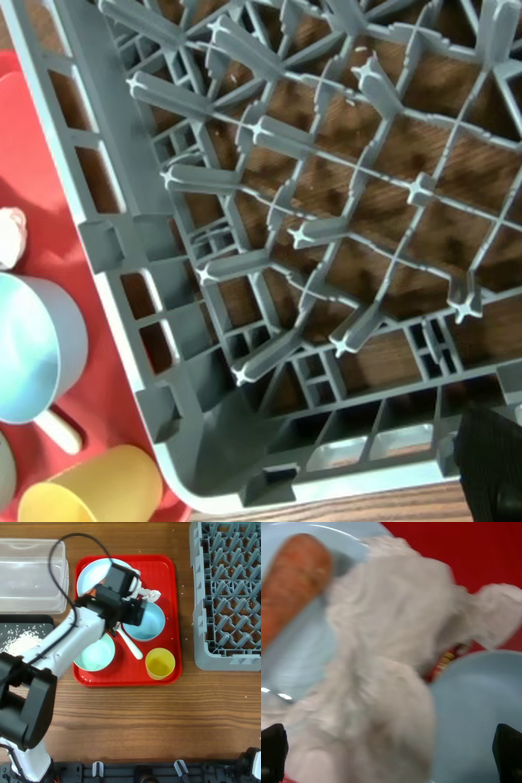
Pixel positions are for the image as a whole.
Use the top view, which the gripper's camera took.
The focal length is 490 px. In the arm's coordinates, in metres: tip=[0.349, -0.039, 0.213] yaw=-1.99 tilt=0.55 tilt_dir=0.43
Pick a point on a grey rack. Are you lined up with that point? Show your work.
Grey rack: at (378, 204)
Going straight down, the gripper lands at: (378, 284)
Offset right in the image ≈ -0.001 m
Offset up in the image ≈ 0.047 m
Image right, in the arm's axes = (cos(yaw), sin(yaw)) = (cos(-1.99), sin(-1.99)) = (-0.407, -0.913)
Image up, in the arm's axes = (-sin(yaw), cos(yaw)) = (0.913, -0.407)
Move = offset right × image right + offset up × image up = -0.001 × (-0.407, -0.913) + 0.047 × (0.913, -0.407) = (0.043, -0.018) m
Goal = tip + move = (0.349, -0.039) + (0.043, -0.018) = (0.392, -0.057) m
Length of the move = √(0.043² + (-0.018)²) = 0.047 m
Lined up (within 0.02 m)? 0.047 ≥ 0.02, so no
